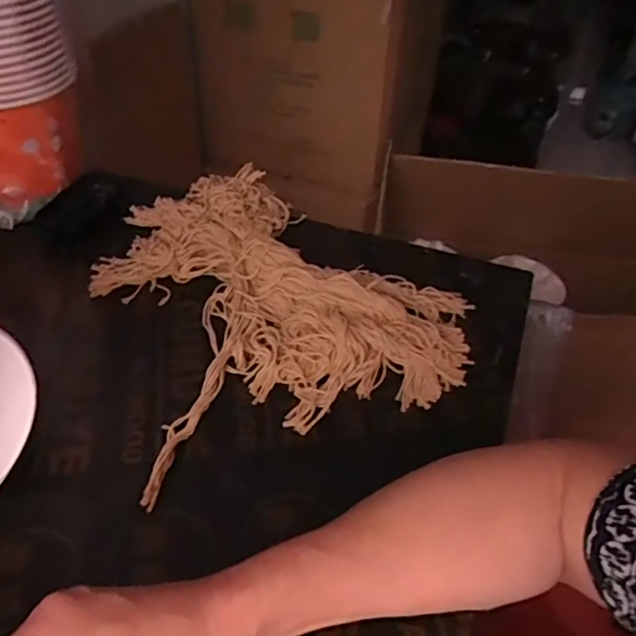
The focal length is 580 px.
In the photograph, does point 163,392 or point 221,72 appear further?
point 221,72

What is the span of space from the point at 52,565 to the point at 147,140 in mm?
1345

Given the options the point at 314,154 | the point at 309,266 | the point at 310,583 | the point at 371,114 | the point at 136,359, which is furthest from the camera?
the point at 314,154

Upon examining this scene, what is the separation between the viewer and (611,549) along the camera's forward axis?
0.942 ft

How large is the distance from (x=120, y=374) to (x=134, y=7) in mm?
1138

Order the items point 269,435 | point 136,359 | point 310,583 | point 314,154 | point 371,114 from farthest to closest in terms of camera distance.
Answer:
point 314,154
point 371,114
point 136,359
point 269,435
point 310,583

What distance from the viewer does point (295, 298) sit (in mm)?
516

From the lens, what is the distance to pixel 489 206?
1114 mm

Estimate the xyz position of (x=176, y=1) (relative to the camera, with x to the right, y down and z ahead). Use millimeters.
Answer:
(-313, -699, 1272)

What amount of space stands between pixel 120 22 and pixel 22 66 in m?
0.921

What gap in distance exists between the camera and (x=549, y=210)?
1081 mm

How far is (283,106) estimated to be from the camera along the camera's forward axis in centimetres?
137.0

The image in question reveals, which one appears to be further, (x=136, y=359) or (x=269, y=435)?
(x=136, y=359)

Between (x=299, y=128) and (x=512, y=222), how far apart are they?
0.563m

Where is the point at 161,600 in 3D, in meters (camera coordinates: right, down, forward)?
(-0.075, 0.134, 0.274)

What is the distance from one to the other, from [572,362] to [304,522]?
54.2cm

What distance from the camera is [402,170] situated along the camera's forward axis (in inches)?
44.87

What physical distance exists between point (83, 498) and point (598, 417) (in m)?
0.756

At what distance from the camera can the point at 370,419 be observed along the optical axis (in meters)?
0.448

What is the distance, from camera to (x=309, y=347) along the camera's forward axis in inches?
18.81

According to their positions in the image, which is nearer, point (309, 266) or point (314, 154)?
point (309, 266)

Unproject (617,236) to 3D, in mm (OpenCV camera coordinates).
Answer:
(598, -163, 1150)

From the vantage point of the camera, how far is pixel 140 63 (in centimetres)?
138.3
